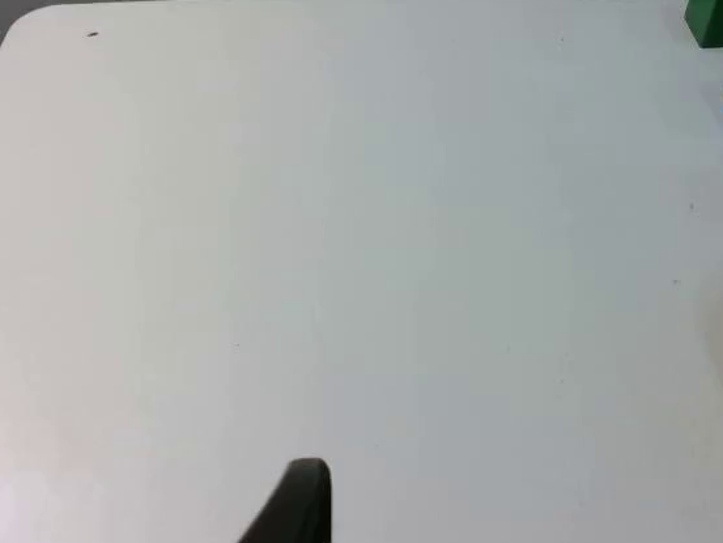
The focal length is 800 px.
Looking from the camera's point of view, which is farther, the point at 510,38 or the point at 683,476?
the point at 510,38

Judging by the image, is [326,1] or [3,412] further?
[326,1]

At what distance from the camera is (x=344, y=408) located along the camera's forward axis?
0.46 metres

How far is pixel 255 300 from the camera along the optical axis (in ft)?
1.71

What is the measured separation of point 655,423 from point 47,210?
1.424 feet

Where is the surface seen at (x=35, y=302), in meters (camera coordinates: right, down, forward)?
(-0.212, 0.021, 0.527)

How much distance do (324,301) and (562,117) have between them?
0.26 m

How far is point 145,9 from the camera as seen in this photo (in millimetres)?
766

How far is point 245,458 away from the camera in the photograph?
1.455 ft

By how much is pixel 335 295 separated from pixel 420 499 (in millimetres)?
151

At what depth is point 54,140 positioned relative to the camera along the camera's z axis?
2.102ft

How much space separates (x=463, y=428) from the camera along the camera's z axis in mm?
448

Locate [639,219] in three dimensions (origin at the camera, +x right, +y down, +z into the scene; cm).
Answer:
(19.1, -3.6, 55.1)

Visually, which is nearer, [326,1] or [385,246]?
[385,246]

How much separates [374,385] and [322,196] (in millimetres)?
168

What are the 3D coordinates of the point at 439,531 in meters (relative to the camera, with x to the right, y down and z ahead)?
(0.040, 0.133, 0.410)

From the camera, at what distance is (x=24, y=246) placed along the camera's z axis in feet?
1.84

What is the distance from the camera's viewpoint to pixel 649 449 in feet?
1.43

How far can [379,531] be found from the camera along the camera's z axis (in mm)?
411

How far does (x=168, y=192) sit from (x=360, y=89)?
184 millimetres

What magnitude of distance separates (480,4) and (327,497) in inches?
27.69
